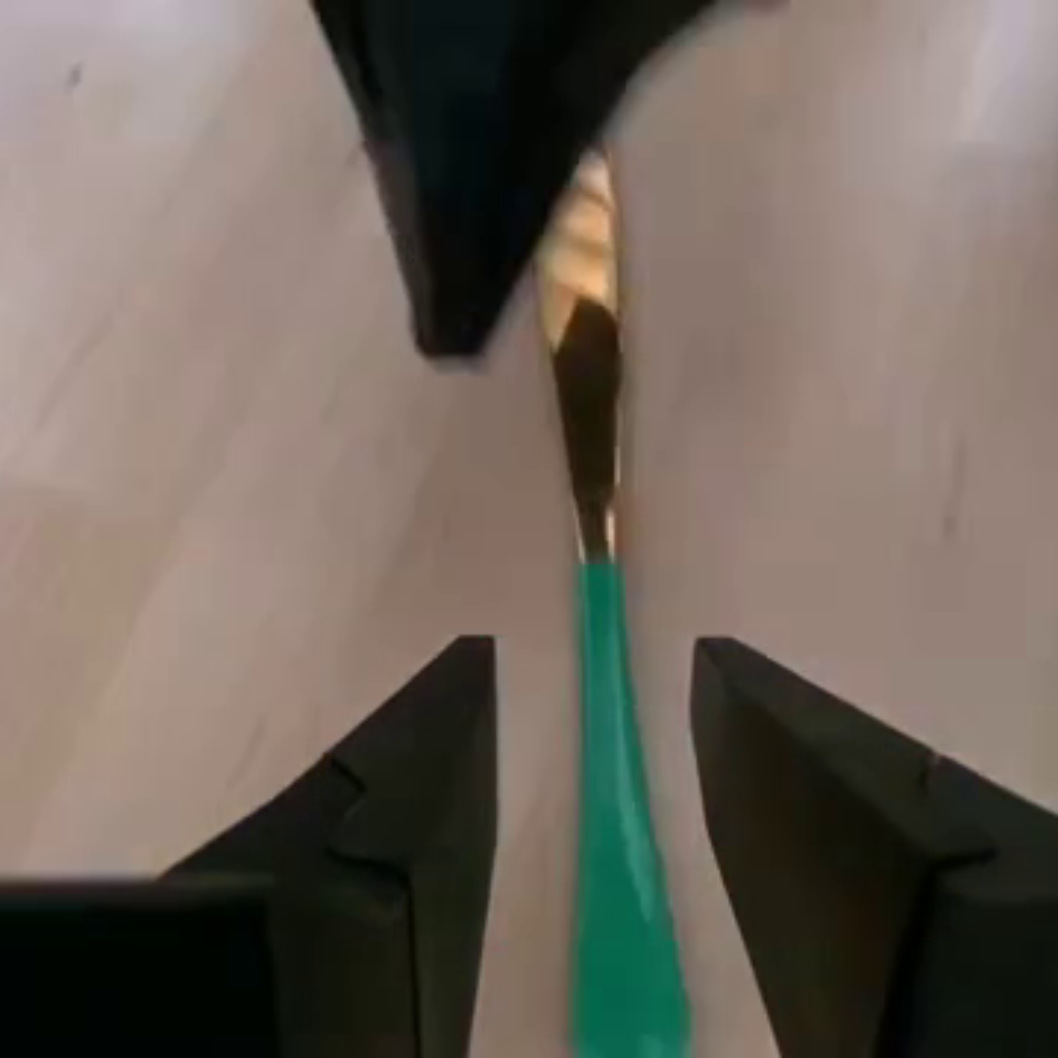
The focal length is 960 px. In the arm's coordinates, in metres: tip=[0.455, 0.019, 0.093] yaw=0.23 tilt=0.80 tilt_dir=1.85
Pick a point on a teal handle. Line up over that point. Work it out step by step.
Teal handle: at (603, 794)
Where the gripper would land: (578, 807)
Offset right in the image ≈ 0.006 m
Offset up in the image ≈ 0.003 m
Image right, in the arm's axes = (cos(yaw), sin(yaw)) = (cos(0.23), sin(0.23)) = (0.974, 0.228)
Image up, in the arm's axes = (-sin(yaw), cos(yaw)) = (-0.228, 0.974)
Move = offset right × image right + offset up × image up = 0.006 × (0.974, 0.228) + 0.003 × (-0.228, 0.974) = (0.005, 0.004) m
Target = tip + move = (0.455, 0.019) + (0.005, 0.004) = (0.460, 0.023) m
Length of the move = √(0.005² + 0.004²) = 0.006 m
Lined up before moving (within 0.02 m)? 0.006 < 0.02, so yes
